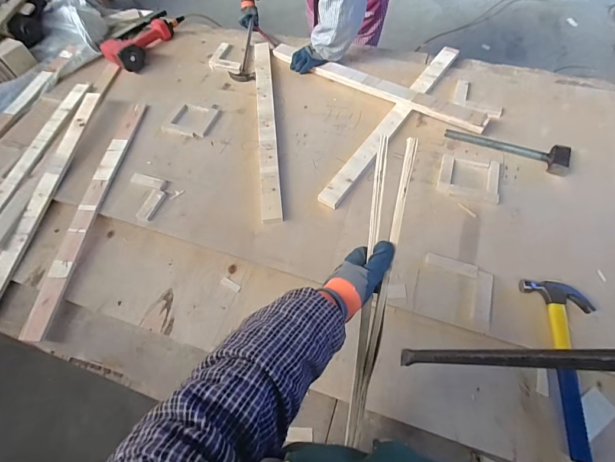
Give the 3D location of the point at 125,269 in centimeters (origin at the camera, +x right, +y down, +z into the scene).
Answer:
(-45.2, 9.5, 82.6)

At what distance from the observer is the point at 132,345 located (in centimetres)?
75.8

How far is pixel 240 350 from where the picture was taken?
1.068ft

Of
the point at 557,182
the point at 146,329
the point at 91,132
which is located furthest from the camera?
the point at 91,132

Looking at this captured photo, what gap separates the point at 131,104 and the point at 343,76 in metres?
0.675

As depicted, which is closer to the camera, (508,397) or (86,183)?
(508,397)

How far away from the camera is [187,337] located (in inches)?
29.51

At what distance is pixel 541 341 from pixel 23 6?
1878mm

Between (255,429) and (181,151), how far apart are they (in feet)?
2.840

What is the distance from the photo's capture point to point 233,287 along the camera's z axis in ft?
2.635

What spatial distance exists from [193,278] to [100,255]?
251mm

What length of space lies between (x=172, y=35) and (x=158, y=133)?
0.479 meters

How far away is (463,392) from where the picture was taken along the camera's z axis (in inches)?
26.10

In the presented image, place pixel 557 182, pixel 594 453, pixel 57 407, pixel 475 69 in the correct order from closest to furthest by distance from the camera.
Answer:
pixel 594 453
pixel 557 182
pixel 475 69
pixel 57 407

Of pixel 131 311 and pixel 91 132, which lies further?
pixel 91 132

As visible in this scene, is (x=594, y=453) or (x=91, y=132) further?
(x=91, y=132)

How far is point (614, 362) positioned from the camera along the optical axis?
0.699 feet

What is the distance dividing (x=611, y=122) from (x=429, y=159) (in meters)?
0.541

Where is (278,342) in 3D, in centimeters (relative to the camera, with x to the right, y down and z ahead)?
(-2.9, 11.3, 33.8)

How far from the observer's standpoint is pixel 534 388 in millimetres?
654

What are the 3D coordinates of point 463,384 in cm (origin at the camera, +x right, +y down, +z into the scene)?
(31.0, 30.5, 66.8)

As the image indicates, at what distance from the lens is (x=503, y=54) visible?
2168 millimetres

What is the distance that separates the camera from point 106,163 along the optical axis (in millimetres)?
940
